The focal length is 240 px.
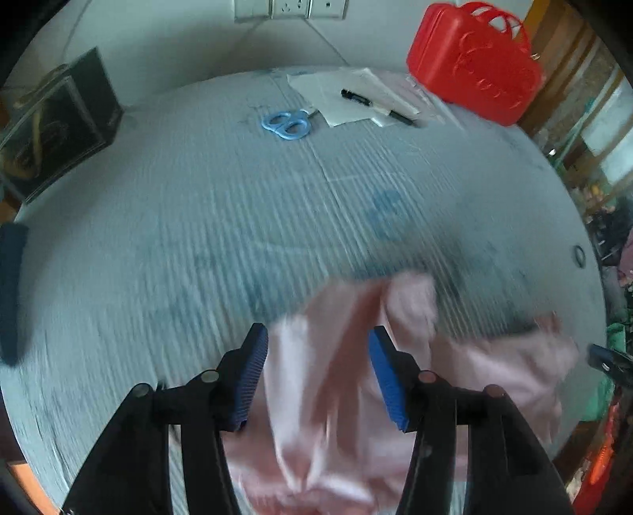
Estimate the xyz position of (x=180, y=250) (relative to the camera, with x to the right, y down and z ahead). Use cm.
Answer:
(-13.5, -1.7, 22.3)

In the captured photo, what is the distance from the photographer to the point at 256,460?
6.19 inches

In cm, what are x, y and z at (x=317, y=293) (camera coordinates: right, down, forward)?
(0.3, 2.3, 22.1)

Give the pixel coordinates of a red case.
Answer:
(474, 59)

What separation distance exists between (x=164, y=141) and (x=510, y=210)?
0.549 meters

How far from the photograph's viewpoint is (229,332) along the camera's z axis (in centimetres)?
20.5

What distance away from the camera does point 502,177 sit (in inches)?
13.05

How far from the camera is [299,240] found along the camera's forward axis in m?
0.240

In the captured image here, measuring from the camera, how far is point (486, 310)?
240mm

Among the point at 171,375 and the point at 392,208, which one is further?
the point at 392,208

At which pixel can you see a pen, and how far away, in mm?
(356, 96), 318 mm

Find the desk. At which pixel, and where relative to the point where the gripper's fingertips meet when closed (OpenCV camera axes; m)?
(198,237), offset (-0.118, -0.065, 0.099)

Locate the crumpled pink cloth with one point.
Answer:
(336, 396)

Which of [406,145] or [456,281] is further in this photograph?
[406,145]

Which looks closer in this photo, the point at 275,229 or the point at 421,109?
the point at 275,229

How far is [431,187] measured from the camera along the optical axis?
287 millimetres

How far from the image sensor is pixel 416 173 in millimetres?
291

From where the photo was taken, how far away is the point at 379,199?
0.268m

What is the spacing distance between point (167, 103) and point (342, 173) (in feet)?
1.104

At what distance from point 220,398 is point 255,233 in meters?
0.188

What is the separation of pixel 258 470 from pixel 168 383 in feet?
0.373
